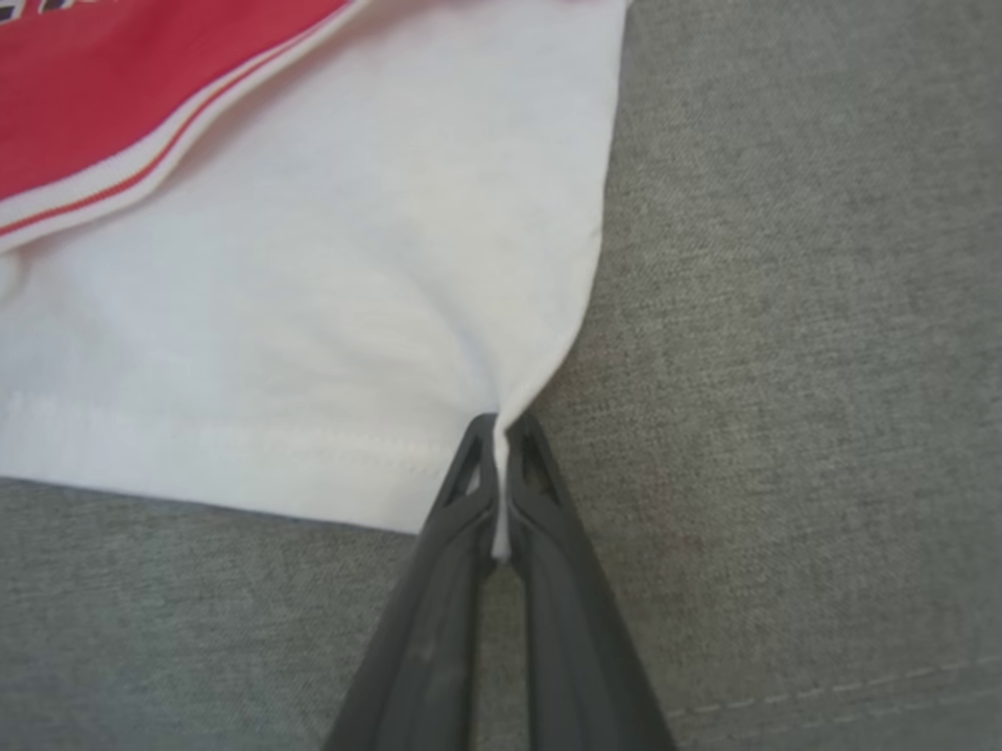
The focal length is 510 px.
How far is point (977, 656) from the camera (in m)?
0.082
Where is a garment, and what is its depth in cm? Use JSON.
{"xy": [240, 347], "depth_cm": 10.5}
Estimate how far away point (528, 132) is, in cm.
10.7
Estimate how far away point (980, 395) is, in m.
0.088
